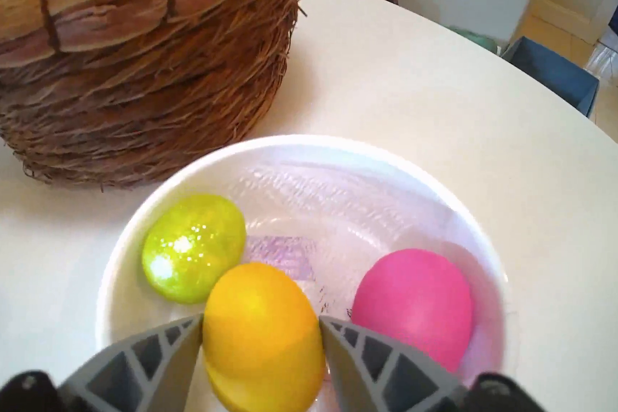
Range to the pink egg seen at <412, 309> in centimeters? Round it.
Answer:
about 11cm
Hey, how wide's the glittery green egg seen at <193, 254> in centimeters? Round it.
Answer:
about 4cm
Find the depth of the small white bowl seen at <126, 271>. In centimeters, please. Round it.
Answer:
about 12cm
Quick one: depth of the glittery green egg seen at <193, 254> in centimeters? Round it.
Answer:
about 12cm
